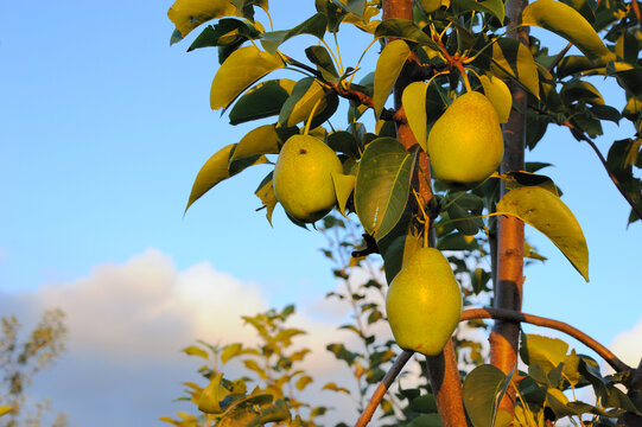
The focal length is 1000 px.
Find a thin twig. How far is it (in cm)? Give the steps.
Location: (550, 325)
Endpoints: (464, 310), (631, 368)
Span in pixels = sqrt((631 - 464)^2 + (368 - 310)^2) = 177 px
Actual span ≈ 18.5 cm
Depth = focal length * actual span / span in pixels = 1000 * 18.5 / 177 = 104.5 cm
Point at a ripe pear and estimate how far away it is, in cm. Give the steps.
Location: (424, 303)
Endpoints: (420, 352), (428, 248)
Span in pixels = sqrt((428 - 420)^2 + (352 - 248)^2) = 104 px
Actual span ≈ 8.6 cm
Depth = focal length * actual span / span in pixels = 1000 * 8.6 / 104 = 82.7 cm
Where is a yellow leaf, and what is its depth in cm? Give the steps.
Location: (548, 221)
Endpoints: (510, 190), (588, 256)
Span in pixels = sqrt((588 - 510)^2 + (256 - 190)^2) = 102 px
Actual span ≈ 9.2 cm
Depth = focal length * actual span / span in pixels = 1000 * 9.2 / 102 = 90.2 cm
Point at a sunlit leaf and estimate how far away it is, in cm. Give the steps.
Location: (382, 185)
Endpoints: (375, 236), (391, 138)
Span in pixels = sqrt((391 - 375)^2 + (236 - 138)^2) = 99 px
Actual span ≈ 8.2 cm
Depth = focal length * actual span / span in pixels = 1000 * 8.2 / 99 = 82.8 cm
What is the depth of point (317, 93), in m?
0.887
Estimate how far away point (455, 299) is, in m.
0.831
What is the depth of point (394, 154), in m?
0.842
